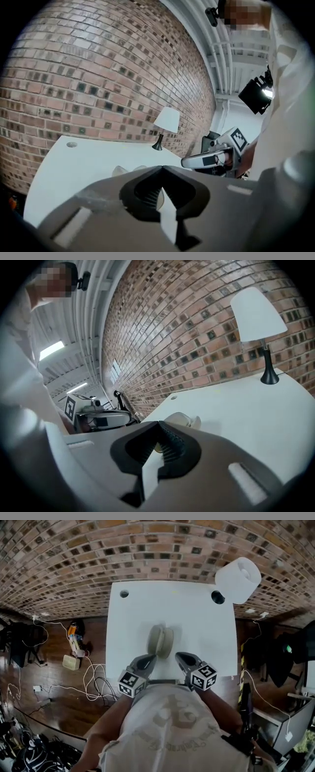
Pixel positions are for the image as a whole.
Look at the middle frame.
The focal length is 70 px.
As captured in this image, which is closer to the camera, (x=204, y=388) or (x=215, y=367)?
(x=215, y=367)

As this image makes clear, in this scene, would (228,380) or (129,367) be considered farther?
(129,367)

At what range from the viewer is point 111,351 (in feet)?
4.092

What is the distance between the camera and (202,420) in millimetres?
248

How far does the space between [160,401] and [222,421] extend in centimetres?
73.3

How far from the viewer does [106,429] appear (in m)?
0.138

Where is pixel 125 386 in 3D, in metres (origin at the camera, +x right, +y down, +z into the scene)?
(-0.699, 0.017, 1.467)

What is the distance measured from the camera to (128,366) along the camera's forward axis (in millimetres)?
1034

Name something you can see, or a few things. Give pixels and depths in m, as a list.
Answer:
- case [183, 418]: 0.268 m

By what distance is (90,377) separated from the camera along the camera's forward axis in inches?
108.65

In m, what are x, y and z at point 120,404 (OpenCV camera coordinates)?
(-1.014, 0.514, 1.796)

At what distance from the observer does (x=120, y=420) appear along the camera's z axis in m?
0.143

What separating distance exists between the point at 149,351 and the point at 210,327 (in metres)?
0.516

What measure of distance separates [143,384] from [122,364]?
20.58 inches

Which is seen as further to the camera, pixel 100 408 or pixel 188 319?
pixel 188 319

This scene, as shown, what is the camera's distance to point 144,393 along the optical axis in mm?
1067

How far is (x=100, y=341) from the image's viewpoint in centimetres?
144.1

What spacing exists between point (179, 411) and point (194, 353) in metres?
0.366
